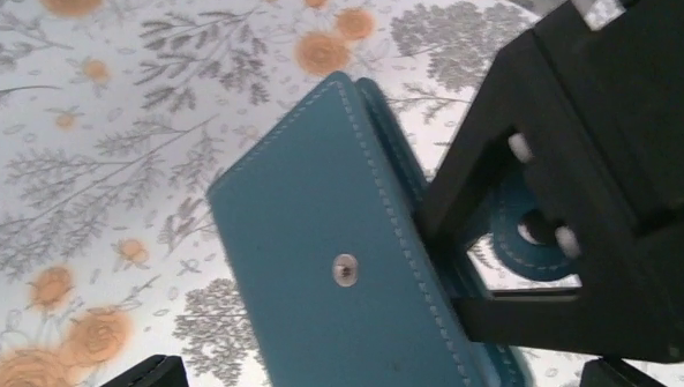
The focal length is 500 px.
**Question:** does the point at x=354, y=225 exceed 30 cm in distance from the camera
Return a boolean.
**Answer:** False

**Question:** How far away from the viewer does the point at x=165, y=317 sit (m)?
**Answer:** I'd estimate 0.29 m.

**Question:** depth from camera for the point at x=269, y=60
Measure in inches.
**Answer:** I'd say 15 in.

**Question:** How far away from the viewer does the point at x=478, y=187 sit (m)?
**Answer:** Close to 0.12 m.

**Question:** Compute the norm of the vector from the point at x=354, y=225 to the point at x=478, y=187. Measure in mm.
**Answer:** ~36 mm

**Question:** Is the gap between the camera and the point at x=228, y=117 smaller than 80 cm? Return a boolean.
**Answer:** True

